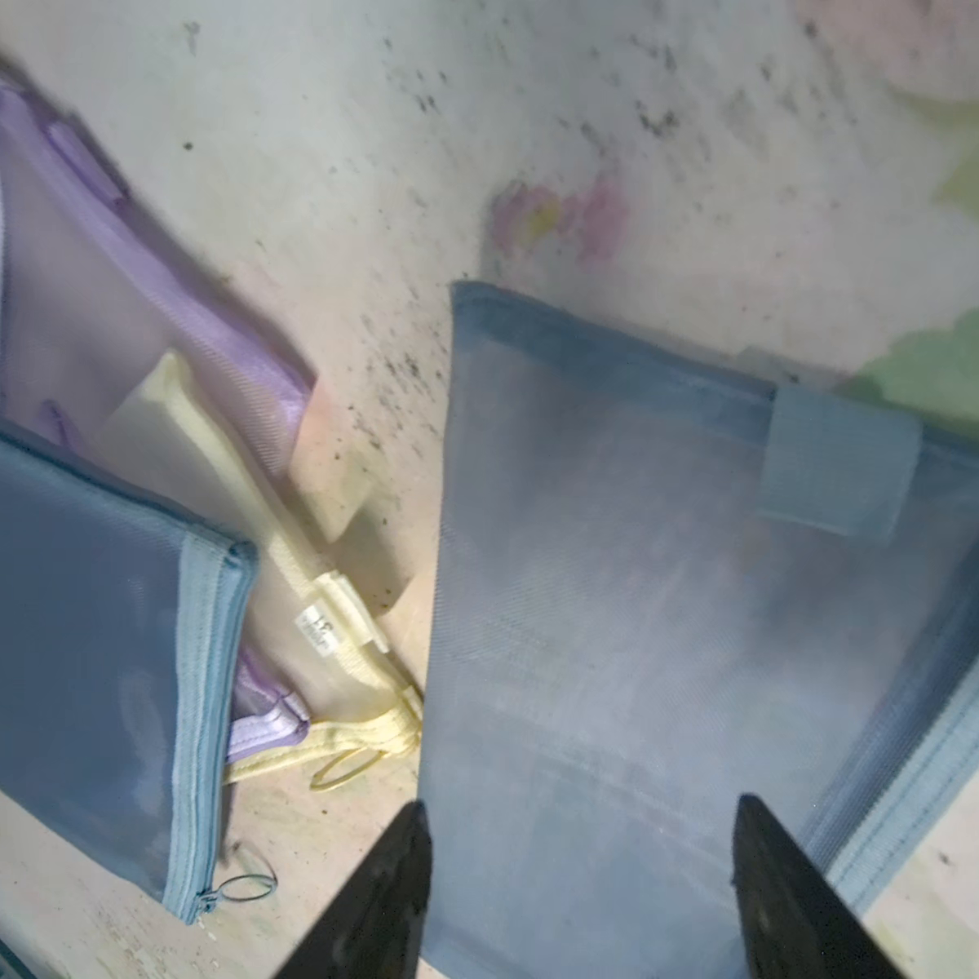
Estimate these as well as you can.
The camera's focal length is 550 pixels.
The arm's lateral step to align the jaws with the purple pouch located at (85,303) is 145 mm to the left.
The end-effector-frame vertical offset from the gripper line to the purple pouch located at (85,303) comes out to 65 mm up.
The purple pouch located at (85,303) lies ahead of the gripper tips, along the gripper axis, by 107 mm.
